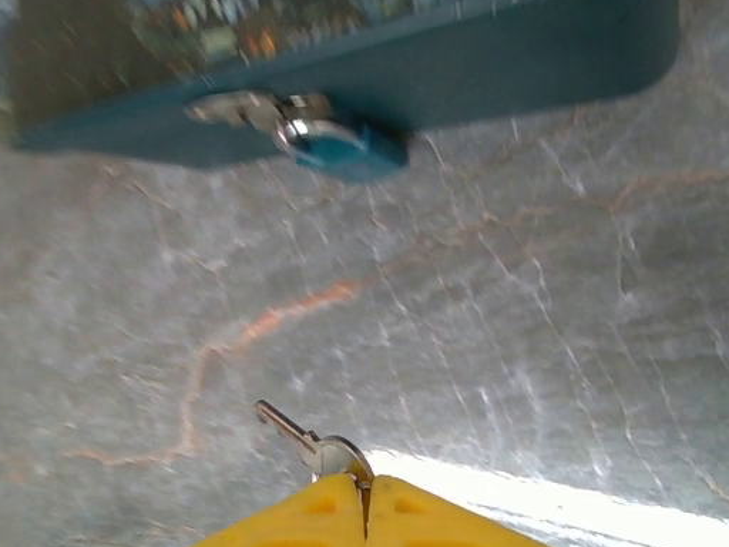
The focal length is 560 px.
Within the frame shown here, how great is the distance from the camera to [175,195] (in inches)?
8.78

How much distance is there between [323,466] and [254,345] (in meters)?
0.113

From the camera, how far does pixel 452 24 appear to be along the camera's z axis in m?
0.088

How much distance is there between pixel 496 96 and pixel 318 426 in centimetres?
12.2

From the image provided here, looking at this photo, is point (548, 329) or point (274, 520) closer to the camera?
point (274, 520)

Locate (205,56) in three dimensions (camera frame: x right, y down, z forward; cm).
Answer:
(-3.1, -4.2, 11.1)

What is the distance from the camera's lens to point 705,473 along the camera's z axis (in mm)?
133

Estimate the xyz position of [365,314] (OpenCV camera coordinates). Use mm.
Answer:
(0, 13, 181)

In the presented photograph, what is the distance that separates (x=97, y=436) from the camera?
0.256 m

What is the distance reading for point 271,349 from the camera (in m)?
0.201

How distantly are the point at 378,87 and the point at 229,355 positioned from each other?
0.128 m

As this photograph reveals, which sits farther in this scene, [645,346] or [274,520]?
[645,346]

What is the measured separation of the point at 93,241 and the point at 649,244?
22.4 centimetres

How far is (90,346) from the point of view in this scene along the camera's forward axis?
0.839 ft

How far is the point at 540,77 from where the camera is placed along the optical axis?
0.120m

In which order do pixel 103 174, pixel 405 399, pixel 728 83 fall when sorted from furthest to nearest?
1. pixel 103 174
2. pixel 405 399
3. pixel 728 83

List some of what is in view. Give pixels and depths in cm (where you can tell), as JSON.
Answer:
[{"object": "key", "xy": [312, 447]}, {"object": "padlock", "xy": [331, 144], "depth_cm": 15.0}]

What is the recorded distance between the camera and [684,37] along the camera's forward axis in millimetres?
134
